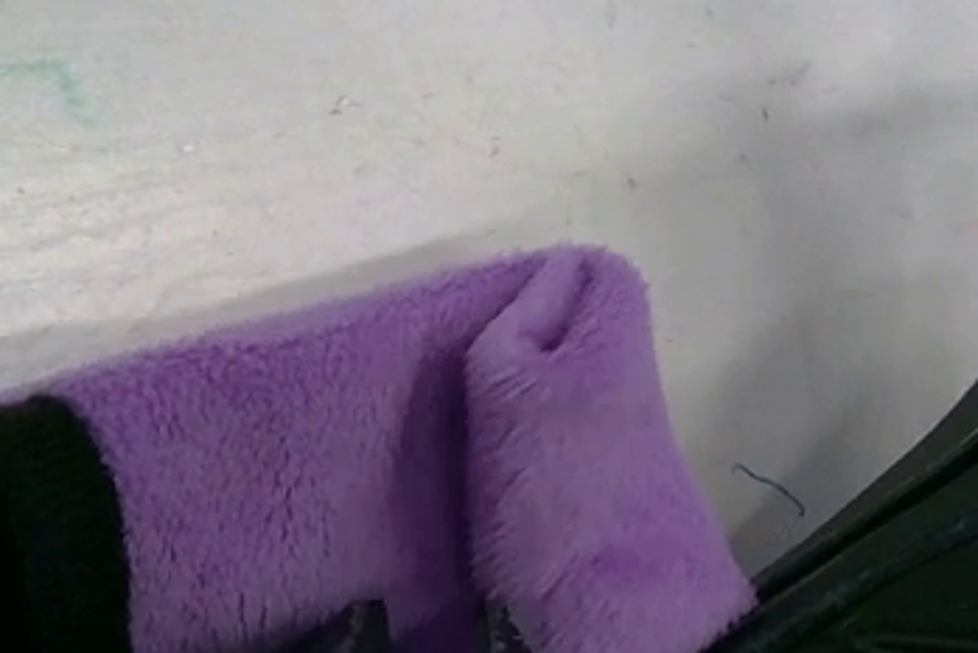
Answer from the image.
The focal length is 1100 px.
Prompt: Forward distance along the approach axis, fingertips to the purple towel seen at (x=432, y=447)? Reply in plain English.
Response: 2.4 cm or so.

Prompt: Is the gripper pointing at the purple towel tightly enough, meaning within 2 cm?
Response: Yes.

